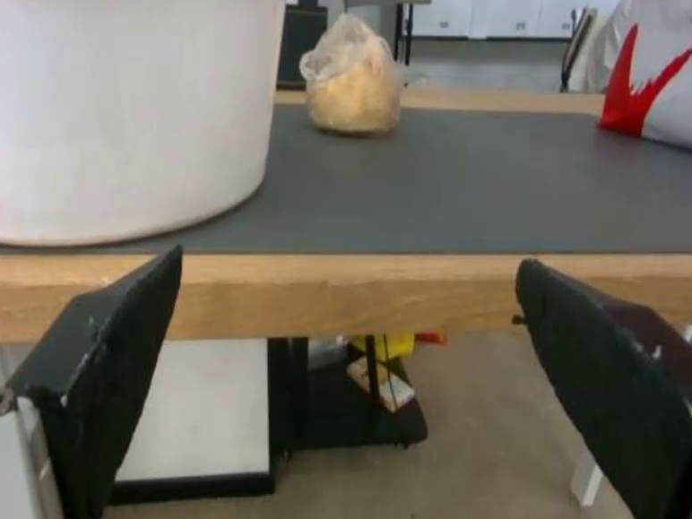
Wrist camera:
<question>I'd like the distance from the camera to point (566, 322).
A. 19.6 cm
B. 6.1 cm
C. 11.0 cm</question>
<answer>C.</answer>
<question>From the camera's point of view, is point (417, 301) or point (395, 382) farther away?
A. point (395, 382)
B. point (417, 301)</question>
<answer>A.</answer>
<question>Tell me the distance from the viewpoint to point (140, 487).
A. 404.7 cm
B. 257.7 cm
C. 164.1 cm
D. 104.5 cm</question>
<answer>D.</answer>
